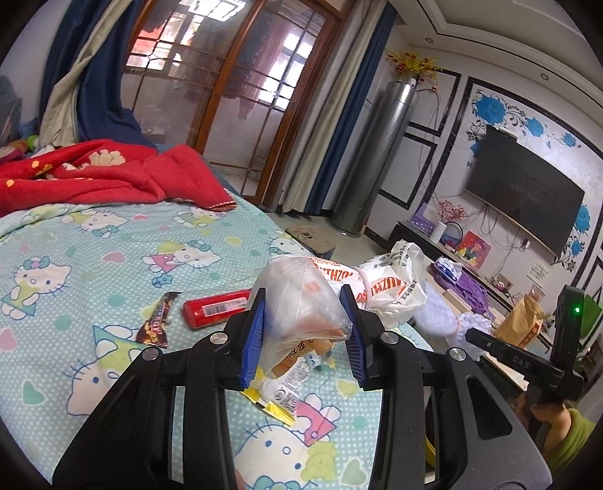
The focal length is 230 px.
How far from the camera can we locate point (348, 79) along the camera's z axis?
1699mm

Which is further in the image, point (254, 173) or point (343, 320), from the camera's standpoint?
point (254, 173)

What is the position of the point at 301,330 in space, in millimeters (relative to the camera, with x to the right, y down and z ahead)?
(0, 39, 96)

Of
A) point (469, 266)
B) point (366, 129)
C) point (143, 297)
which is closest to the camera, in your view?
point (143, 297)

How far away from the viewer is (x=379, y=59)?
1742 millimetres

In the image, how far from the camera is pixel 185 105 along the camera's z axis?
134.1cm

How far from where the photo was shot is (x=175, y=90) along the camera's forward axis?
1.220m

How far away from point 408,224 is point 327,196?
940mm

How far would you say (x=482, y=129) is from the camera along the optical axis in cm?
164.6

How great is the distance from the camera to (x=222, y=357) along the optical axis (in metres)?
0.069

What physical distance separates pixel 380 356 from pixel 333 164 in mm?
2247

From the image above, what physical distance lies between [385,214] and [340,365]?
8.174 ft

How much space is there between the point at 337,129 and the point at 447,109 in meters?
1.339

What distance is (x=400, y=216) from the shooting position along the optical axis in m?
2.401

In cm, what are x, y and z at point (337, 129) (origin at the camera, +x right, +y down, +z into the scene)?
(33.6, -102.9, 197.6)

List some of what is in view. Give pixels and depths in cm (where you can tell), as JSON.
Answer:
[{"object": "light blue cartoon-cat bedsheet", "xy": [94, 256]}, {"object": "red tube wrapper", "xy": [216, 307], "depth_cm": 23.1}, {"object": "wall TV", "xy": [528, 188]}, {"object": "dark candy wrapper", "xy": [156, 323], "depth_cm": 19.1}, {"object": "red blanket", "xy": [94, 173]}]

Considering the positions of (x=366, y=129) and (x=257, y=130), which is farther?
(x=366, y=129)

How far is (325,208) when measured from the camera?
2.632 metres
